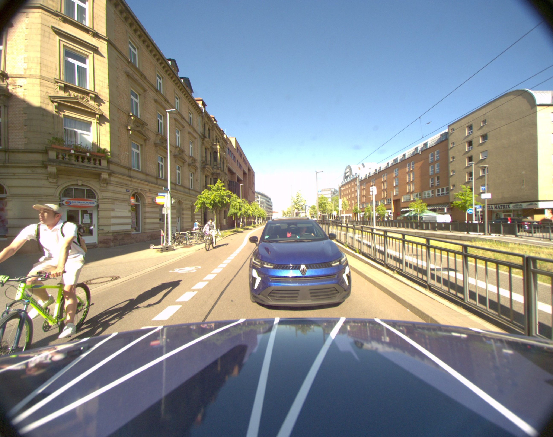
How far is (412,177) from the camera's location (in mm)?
50058

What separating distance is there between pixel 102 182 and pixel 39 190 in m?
2.50

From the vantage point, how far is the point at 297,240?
5084 millimetres

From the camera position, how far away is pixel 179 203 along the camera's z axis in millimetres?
20585

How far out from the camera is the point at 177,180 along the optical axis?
2006 cm

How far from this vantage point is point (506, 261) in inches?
279

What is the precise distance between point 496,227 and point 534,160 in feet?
82.3

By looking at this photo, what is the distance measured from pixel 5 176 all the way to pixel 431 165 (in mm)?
60050

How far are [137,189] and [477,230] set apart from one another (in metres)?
24.3

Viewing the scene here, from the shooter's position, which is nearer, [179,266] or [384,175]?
[179,266]

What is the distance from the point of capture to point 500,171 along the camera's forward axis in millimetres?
29443

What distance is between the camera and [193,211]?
23.6 m

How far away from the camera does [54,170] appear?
9.69 m

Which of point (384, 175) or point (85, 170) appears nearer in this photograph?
point (85, 170)

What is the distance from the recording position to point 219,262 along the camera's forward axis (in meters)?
8.04

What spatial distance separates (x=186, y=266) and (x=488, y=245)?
14.9m

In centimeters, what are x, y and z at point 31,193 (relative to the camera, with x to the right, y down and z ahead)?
(-1253, -137, 987)

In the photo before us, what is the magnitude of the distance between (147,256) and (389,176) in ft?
220

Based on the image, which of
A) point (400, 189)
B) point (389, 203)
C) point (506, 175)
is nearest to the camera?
point (506, 175)

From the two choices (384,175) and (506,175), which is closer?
(506,175)

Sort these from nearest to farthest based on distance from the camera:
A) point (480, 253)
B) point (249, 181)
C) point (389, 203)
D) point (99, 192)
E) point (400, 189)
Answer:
point (480, 253) → point (99, 192) → point (400, 189) → point (389, 203) → point (249, 181)

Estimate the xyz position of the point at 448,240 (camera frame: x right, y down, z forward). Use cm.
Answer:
(1167, 133, 1322)

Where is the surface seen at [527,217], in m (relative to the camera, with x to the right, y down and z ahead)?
(34.86, -0.38, 27.06)
